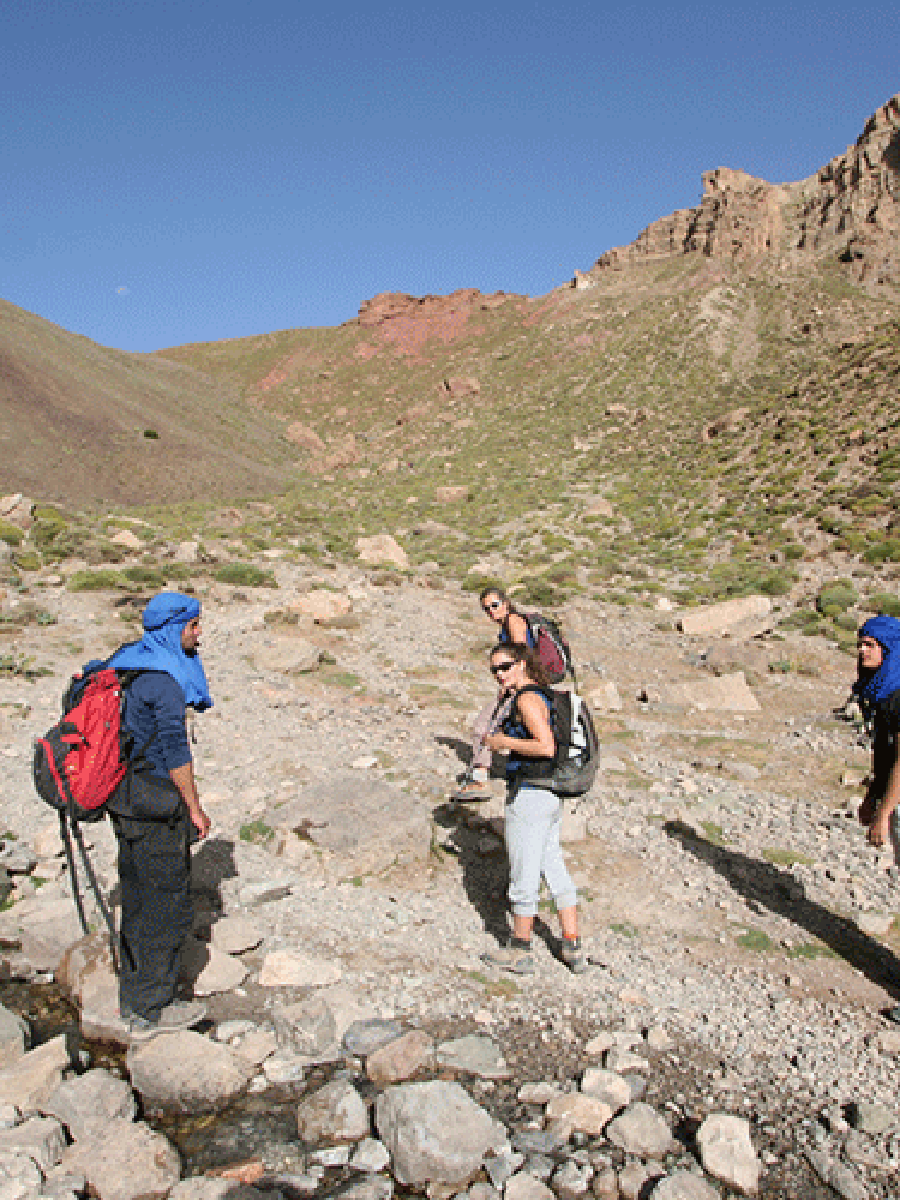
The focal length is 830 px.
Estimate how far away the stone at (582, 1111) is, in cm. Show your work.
Edge pixels: (545, 1116), (613, 1113)
Physical span ≈ 36.9 cm
Span in pixels = √((613 - 545)² + (1116 - 1113)²) = 68 px
Depth = focal length · physical span / span in pixels = 830 · 36.9 / 68 = 450.4 cm
